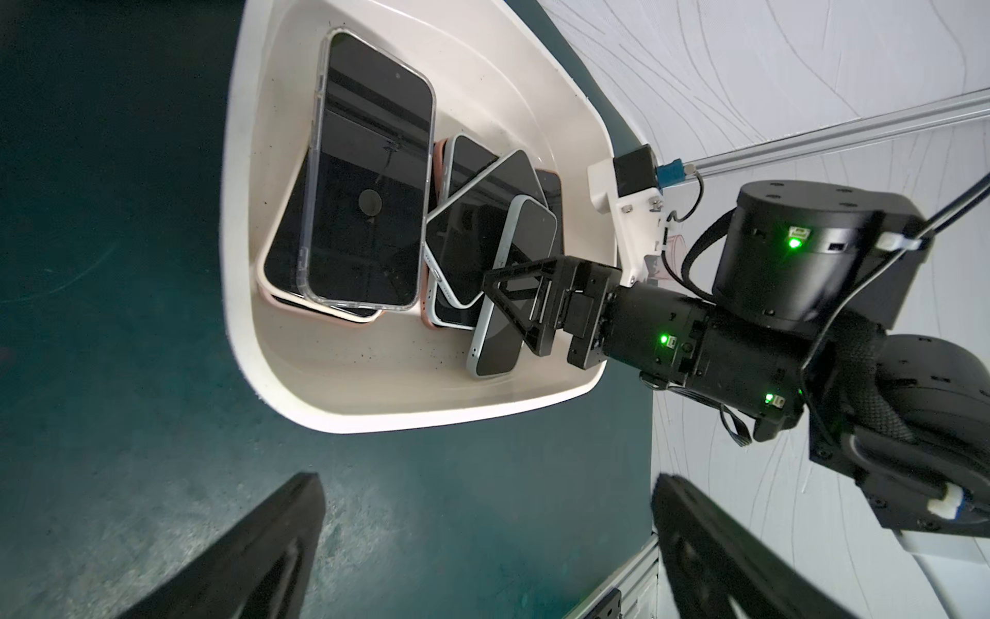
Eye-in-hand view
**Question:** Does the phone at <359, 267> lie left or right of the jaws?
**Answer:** left

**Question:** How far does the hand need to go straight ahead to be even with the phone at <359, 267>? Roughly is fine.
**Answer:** 14 cm

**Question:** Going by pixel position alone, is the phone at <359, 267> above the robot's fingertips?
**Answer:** yes

